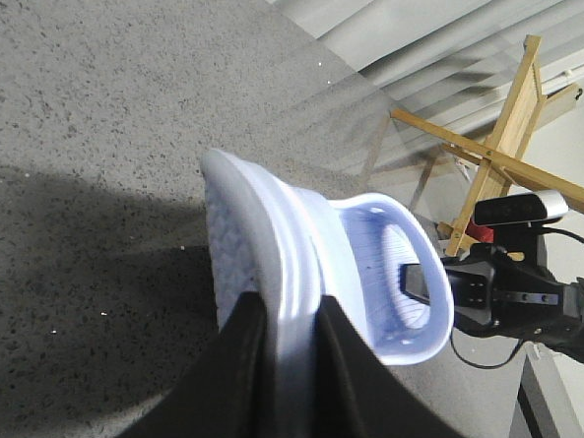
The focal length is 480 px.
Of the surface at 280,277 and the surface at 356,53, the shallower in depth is the surface at 280,277.
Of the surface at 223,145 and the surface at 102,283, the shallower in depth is the surface at 102,283.
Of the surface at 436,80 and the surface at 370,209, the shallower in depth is the surface at 370,209.
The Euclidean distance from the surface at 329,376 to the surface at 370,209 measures 253 mm.
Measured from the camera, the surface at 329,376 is 87 mm away.
